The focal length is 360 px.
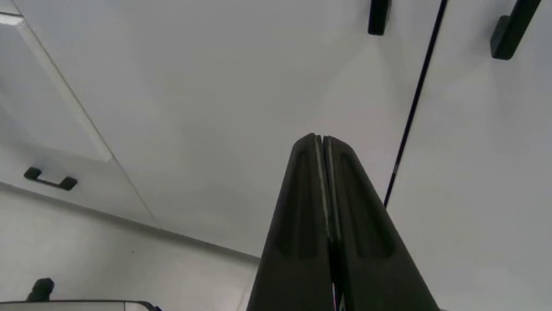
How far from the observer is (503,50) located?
21.3 cm

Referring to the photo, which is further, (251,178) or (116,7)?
(251,178)

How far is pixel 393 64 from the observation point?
0.909ft

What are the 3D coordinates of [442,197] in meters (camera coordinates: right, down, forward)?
(0.183, 0.046, 0.388)

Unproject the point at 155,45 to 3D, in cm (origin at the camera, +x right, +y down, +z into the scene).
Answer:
(-11.0, -10.1, 33.8)

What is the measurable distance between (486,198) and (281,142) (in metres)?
0.224

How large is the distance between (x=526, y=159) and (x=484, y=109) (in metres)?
0.073

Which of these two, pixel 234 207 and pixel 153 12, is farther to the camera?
pixel 234 207

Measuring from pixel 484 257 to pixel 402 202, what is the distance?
0.151 meters

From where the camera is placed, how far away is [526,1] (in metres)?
0.188

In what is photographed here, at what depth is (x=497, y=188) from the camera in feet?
1.148

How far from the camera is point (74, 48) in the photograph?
37.9 cm

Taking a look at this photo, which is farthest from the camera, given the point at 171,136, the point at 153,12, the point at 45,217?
the point at 45,217

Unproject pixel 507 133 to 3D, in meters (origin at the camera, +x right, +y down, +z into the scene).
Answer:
(0.195, -0.018, 0.293)

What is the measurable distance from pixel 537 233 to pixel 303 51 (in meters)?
0.331

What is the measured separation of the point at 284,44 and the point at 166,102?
169 mm

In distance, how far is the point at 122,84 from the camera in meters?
0.399

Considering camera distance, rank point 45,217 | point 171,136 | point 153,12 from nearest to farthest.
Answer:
point 153,12 < point 171,136 < point 45,217

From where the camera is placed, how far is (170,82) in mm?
372

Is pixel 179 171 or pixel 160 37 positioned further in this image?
pixel 179 171

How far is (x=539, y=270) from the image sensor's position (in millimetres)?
440

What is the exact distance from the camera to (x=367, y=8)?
0.812 feet

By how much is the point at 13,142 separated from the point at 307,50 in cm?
56.7
